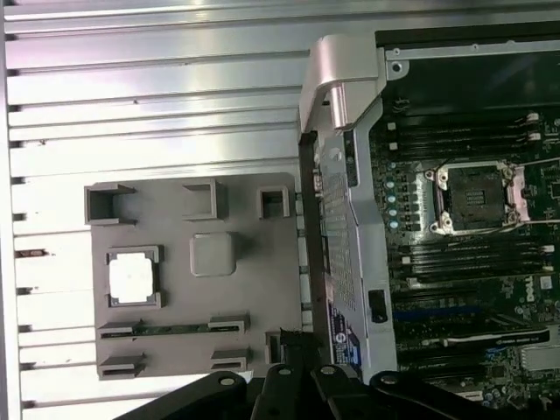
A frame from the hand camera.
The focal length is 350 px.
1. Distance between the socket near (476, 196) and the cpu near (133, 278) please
14.4 inches
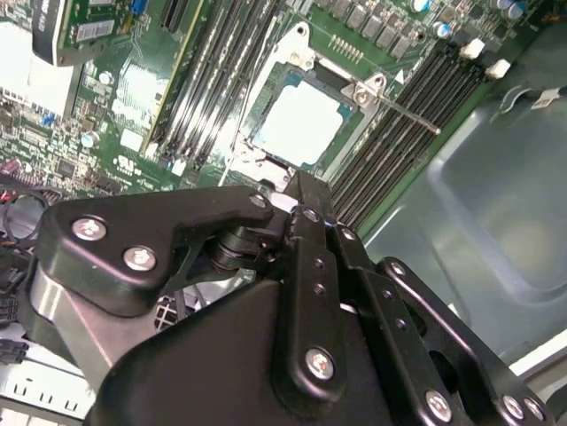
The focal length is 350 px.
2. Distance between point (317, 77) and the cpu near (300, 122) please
1.1 inches
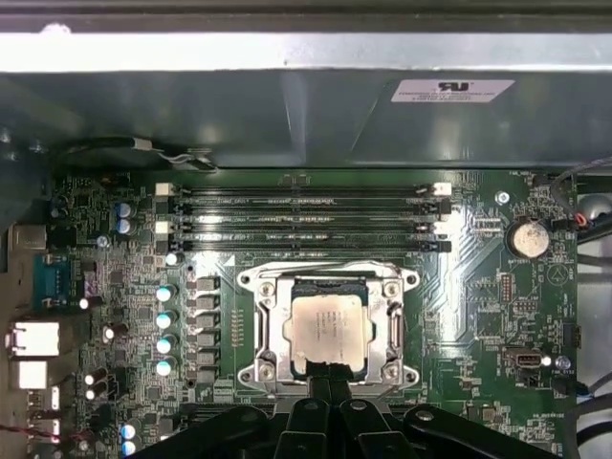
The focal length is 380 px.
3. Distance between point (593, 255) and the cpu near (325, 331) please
6.8 inches
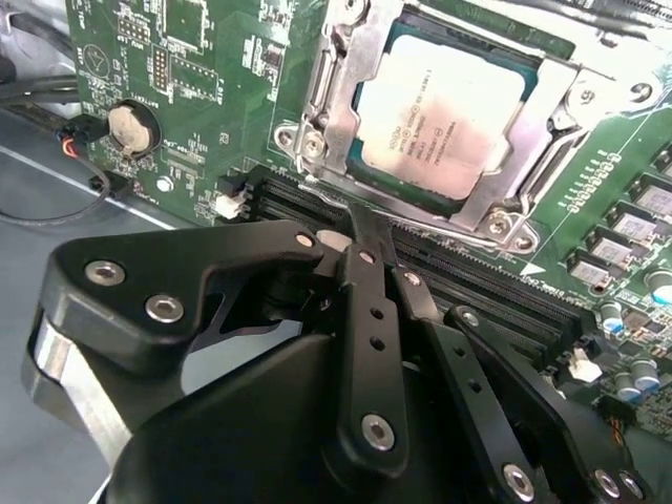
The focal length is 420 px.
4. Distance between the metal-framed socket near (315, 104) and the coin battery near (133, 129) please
3.3 inches
